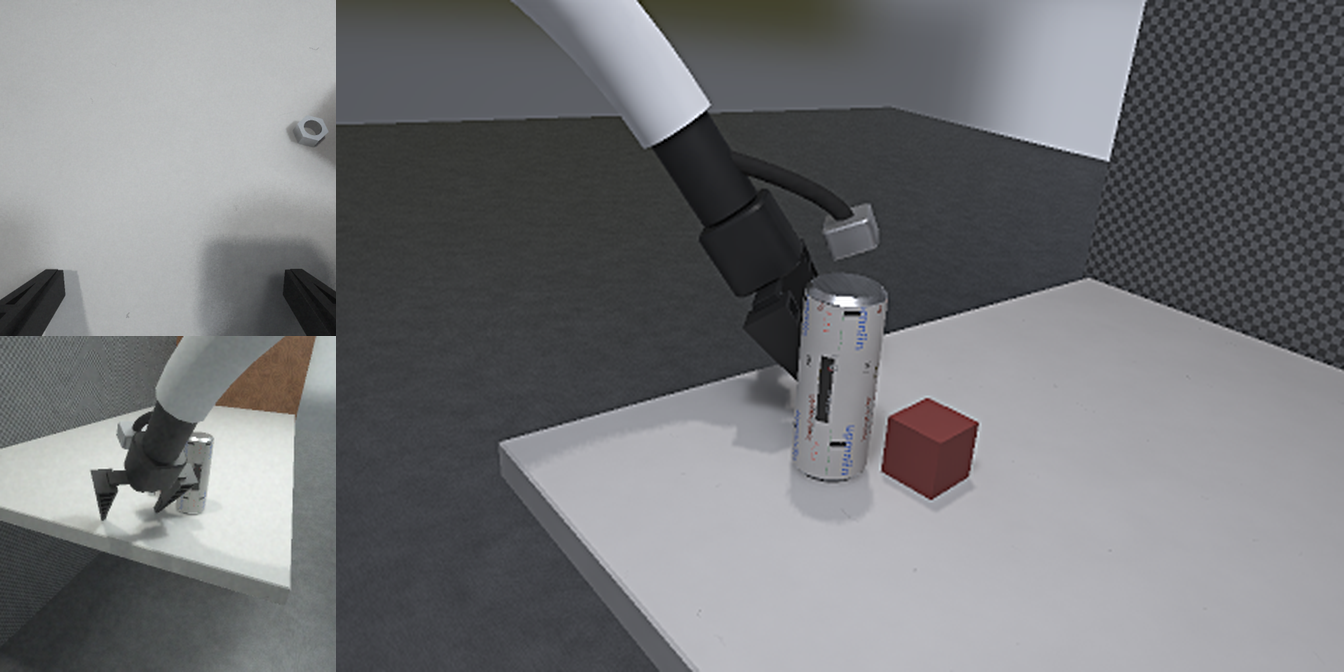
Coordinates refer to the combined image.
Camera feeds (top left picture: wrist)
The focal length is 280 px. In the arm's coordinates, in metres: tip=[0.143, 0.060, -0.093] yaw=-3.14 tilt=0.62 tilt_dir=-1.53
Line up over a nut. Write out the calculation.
Nut: at (313, 125)
Going straight down, the gripper lands at: (174, 282)
Gap right in the image ≈ 0.069 m
Gap up in the image ≈ 0.073 m
Image right, in the arm's axes = (cos(yaw), sin(yaw)) = (cos(-3.14), sin(-3.14)) = (-1.000, -0.002)
Image up, in the arm's axes = (-sin(yaw), cos(yaw)) = (0.002, -1.000)
Move = gap right · image right + gap up · image up = 0.069 · (-1.000, -0.002) + 0.073 · (0.002, -1.000) = (-0.069, -0.073) m
Goal = tip + move = (0.143, 0.060) + (-0.069, -0.073) = (0.074, -0.013) m
Distance to move = √((-0.069)² + (-0.073)²) = 0.100 m
Lined up before moving (within 0.02 m)? 0.100 ≥ 0.02, so no
